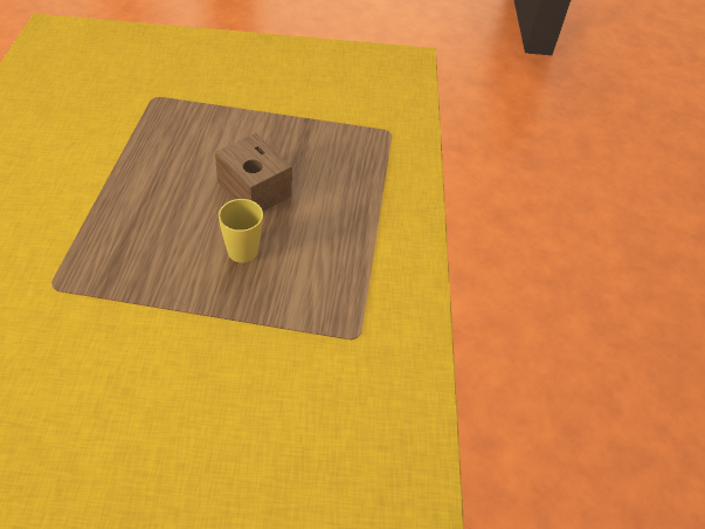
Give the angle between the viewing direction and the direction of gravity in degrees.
39 deg
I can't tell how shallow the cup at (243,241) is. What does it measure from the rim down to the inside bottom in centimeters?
6.5cm
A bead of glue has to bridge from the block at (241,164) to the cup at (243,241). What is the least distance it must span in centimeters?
3.5cm
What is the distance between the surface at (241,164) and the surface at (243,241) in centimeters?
13.0cm
